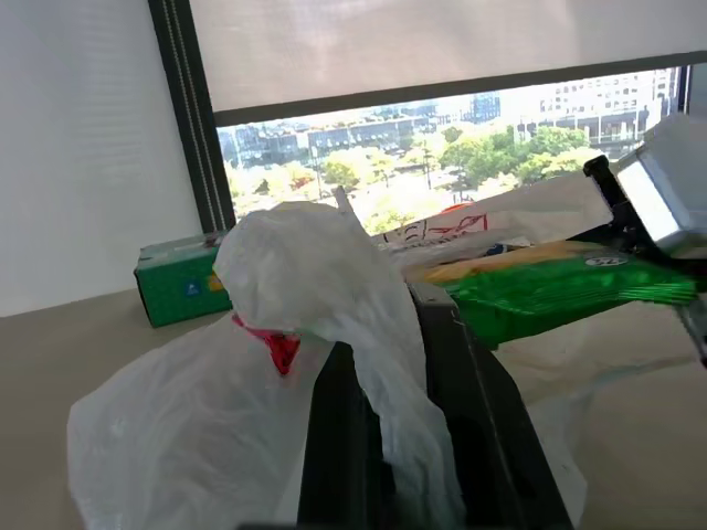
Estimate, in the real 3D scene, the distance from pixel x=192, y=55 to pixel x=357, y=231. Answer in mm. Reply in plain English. Close to 760 mm.
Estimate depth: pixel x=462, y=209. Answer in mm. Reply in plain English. It's roughly 217 mm from the lens.
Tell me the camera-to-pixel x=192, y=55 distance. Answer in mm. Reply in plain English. 710 mm from the camera.
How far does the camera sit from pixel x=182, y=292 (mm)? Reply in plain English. Roughly 430 mm from the viewpoint.
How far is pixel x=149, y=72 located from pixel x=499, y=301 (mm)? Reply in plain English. It's about 715 mm.
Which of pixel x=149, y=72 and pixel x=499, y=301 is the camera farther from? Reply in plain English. Pixel x=149, y=72, it's more distant.
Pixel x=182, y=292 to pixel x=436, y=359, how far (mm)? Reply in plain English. 405 mm
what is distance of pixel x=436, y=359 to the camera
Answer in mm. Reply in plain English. That's 68 mm.
